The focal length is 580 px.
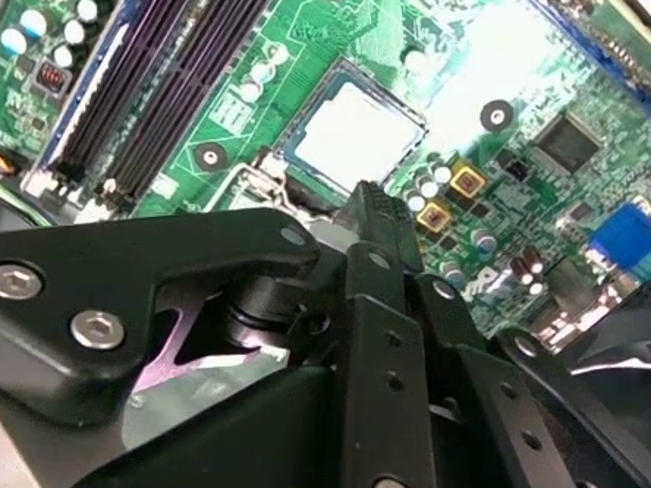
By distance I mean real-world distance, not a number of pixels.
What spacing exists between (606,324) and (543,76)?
0.290 feet

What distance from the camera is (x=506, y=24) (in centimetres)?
19.5

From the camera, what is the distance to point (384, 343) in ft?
0.29

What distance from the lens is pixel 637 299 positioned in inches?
7.28

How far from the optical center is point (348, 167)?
0.709ft

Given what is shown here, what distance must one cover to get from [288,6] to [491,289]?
14.1 centimetres

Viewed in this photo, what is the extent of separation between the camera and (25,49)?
193mm

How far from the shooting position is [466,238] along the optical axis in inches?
9.32

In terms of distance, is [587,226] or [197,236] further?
[587,226]

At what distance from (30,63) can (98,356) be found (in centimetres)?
16.7

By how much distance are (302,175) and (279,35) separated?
5.1 cm

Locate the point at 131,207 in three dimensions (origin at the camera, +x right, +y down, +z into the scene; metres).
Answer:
(-0.074, -0.014, 0.222)

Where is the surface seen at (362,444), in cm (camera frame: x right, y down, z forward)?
(0.4, 2.4, 6.8)

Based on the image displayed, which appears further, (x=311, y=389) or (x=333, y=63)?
(x=333, y=63)

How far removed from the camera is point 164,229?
96mm

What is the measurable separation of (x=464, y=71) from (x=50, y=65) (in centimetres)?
13.9

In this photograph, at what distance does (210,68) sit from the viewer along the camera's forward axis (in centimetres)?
19.7

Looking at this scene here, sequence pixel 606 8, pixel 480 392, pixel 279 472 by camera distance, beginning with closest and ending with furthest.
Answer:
pixel 279 472 < pixel 480 392 < pixel 606 8

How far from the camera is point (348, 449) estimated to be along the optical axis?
0.218 ft

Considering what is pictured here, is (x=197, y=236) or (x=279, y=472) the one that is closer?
(x=279, y=472)

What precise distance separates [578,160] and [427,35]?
75 mm

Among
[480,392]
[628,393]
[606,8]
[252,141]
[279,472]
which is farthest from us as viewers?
[252,141]

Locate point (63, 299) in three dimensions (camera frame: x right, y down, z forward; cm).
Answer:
(-3.3, 0.7, 7.3)
